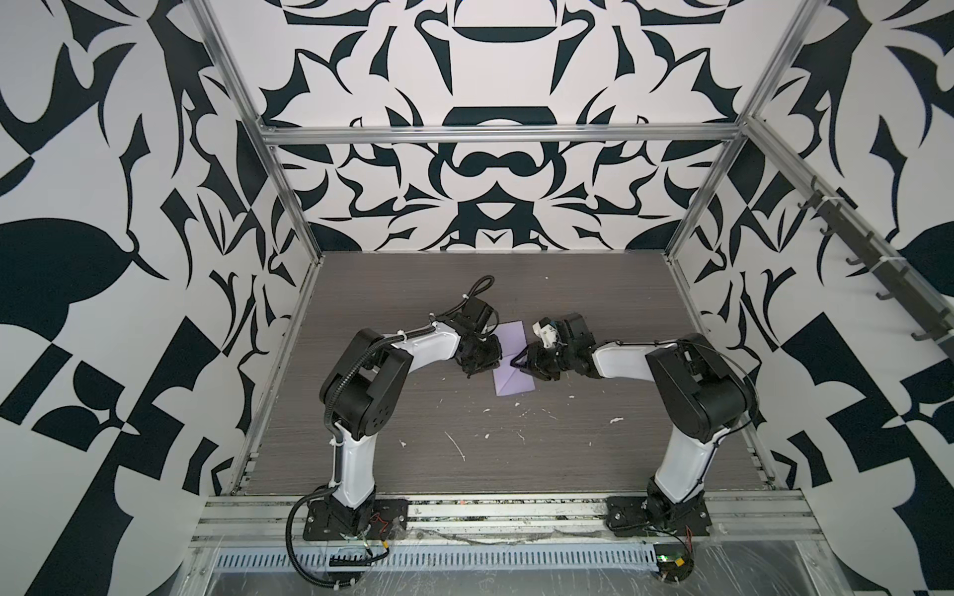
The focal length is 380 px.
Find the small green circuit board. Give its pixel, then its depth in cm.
(675, 560), 71.9 cm
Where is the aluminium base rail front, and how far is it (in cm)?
(223, 521), 76.5 cm
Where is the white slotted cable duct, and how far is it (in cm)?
(250, 558), 71.7 cm
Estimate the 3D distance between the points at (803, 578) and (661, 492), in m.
0.35
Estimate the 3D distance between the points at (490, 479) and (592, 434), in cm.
25.5
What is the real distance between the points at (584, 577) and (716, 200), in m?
1.00
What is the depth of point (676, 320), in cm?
112.7
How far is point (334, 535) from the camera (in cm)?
73.1
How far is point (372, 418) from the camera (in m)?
0.52
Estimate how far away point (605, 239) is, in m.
1.26
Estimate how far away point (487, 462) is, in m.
0.83
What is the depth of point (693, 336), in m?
0.56
